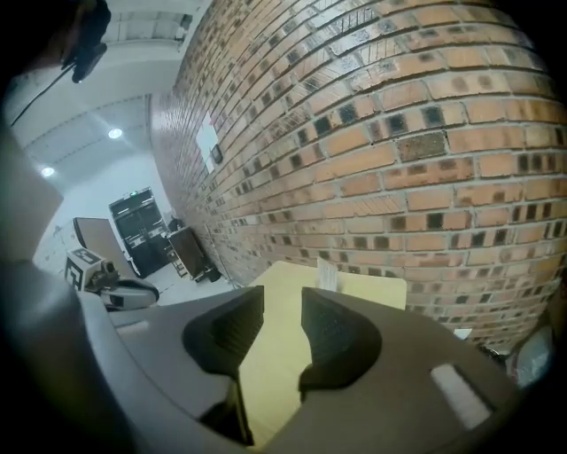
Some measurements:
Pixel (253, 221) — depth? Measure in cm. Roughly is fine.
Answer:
roughly 73cm
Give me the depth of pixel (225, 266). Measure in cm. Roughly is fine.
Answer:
roughly 176cm
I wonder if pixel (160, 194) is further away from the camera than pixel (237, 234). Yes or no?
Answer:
yes
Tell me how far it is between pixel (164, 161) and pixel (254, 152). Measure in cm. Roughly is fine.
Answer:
roughly 311cm
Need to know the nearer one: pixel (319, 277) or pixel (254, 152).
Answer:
pixel (319, 277)
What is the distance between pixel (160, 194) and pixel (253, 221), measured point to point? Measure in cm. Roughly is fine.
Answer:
roughly 567cm
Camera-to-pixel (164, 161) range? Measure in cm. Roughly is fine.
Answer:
roughly 217cm
